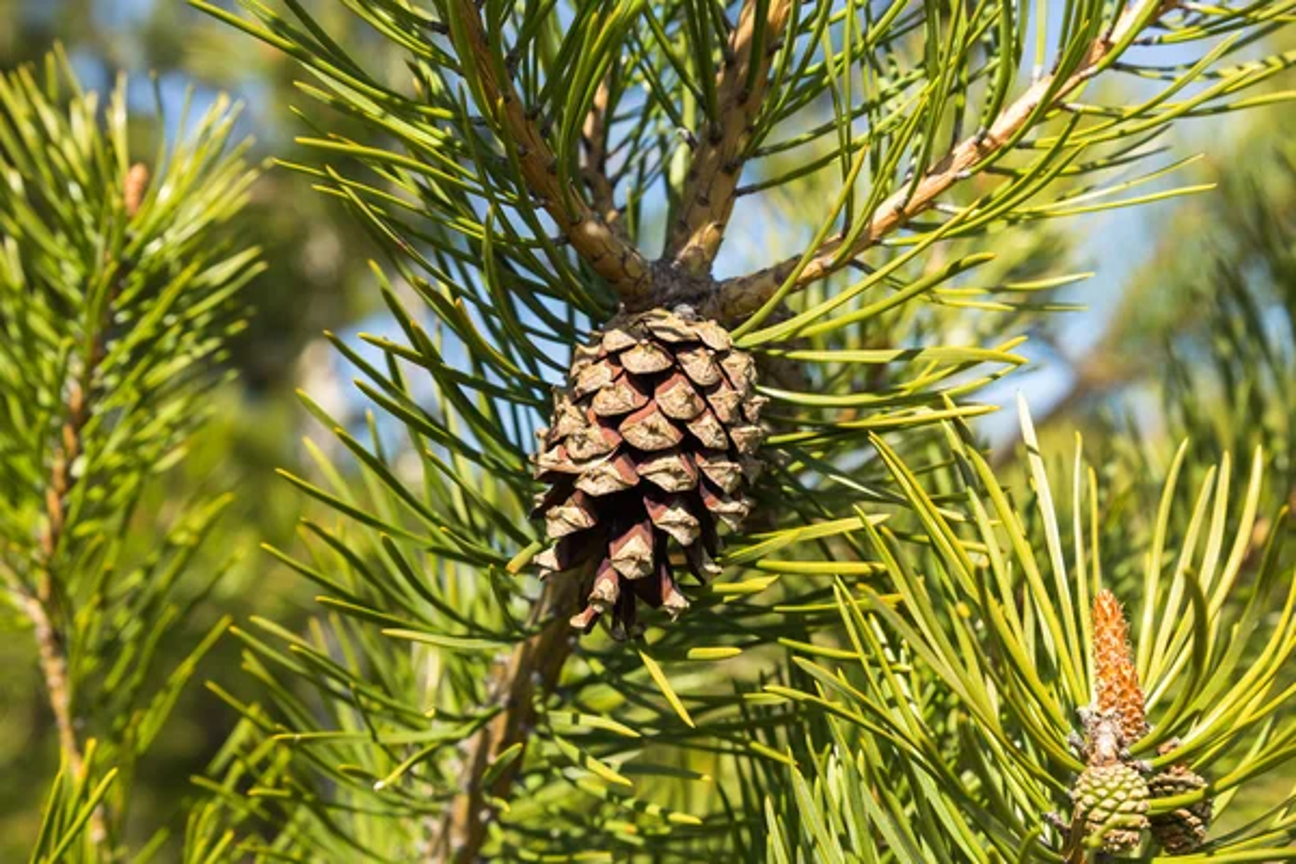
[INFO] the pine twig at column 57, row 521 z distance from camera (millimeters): 357
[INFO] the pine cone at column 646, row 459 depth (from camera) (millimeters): 263
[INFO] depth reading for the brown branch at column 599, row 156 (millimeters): 307
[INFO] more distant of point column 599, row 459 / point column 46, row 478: point column 46, row 478
